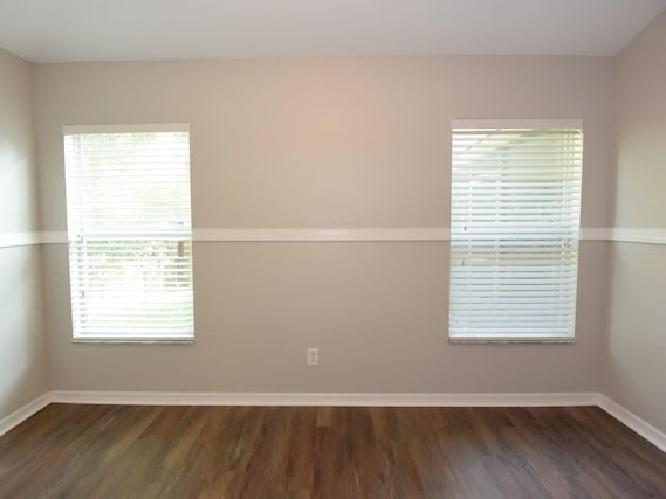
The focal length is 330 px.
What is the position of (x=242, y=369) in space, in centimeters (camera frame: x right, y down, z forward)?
(-64, 85, 230)

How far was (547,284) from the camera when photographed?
2358 millimetres

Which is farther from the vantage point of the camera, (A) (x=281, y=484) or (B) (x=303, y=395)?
(B) (x=303, y=395)

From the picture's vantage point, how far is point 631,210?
2.18 meters

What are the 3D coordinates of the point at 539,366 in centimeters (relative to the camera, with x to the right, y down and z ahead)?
(142, 81, 236)

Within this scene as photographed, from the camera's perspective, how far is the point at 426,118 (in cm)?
223

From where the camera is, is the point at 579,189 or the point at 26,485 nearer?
the point at 26,485

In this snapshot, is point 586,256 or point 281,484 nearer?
point 281,484

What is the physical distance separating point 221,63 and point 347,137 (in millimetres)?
966

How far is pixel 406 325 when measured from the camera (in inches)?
91.2

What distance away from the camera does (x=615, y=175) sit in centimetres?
228

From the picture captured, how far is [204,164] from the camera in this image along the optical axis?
221cm

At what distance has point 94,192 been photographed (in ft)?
7.36

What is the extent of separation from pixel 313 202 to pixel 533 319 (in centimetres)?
172

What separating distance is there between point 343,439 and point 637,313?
6.47 feet

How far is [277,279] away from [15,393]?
1.84m

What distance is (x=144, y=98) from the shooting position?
219 cm

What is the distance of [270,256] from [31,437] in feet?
5.95

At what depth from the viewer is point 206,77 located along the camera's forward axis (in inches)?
86.0

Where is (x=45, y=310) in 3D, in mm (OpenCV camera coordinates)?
(-2046, 431, 2268)

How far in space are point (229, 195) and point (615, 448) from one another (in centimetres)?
276
